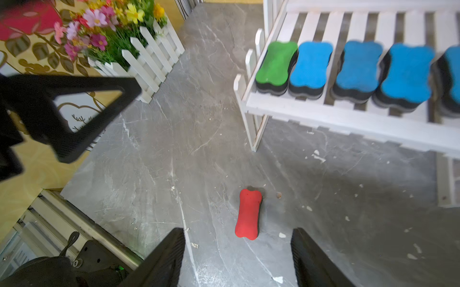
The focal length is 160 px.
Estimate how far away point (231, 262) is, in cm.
25.9
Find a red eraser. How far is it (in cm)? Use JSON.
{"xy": [246, 229], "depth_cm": 25.3}
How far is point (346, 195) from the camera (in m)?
0.26
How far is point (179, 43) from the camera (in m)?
0.48
